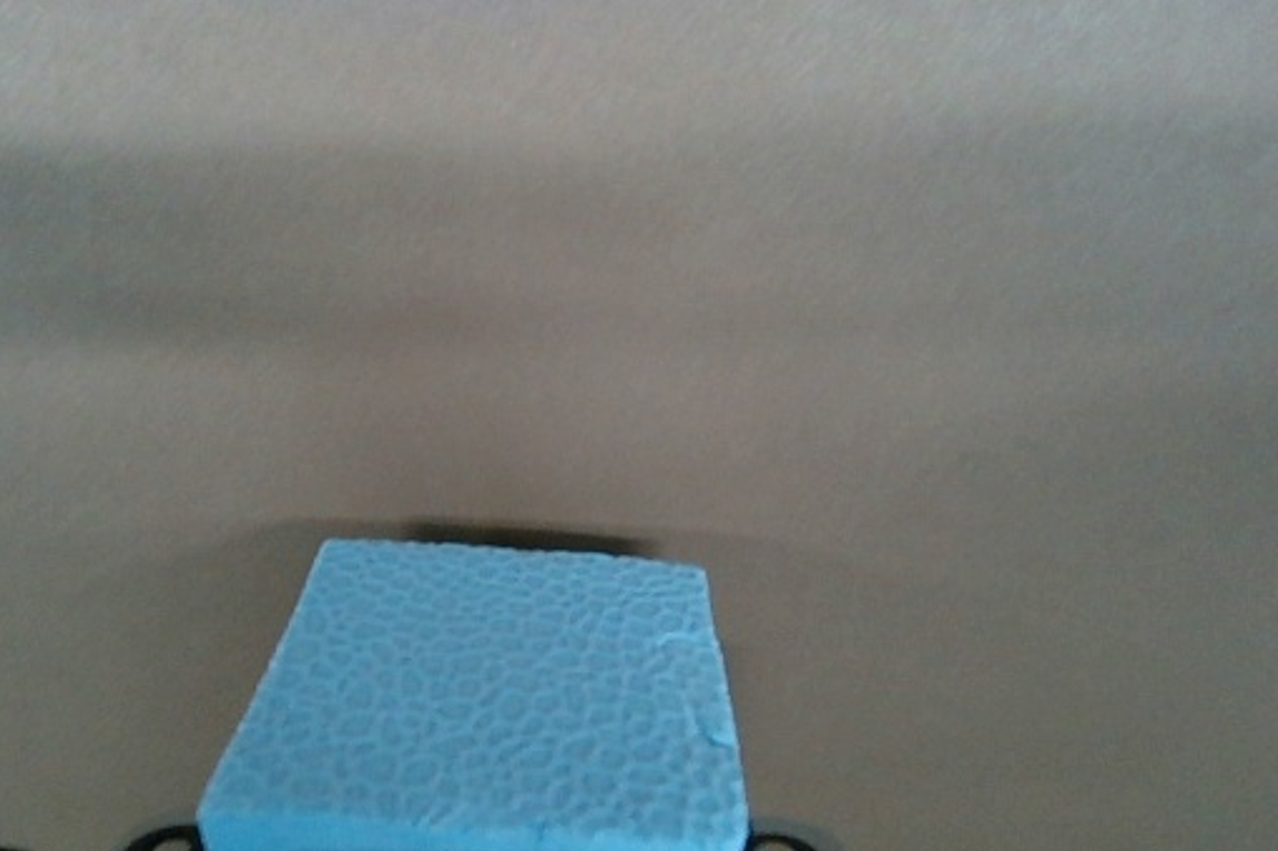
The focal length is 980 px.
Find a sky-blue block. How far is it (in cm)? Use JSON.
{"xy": [510, 714], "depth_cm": 11.6}
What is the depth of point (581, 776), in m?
0.11
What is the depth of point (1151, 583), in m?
0.16
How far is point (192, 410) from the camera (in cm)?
14.9
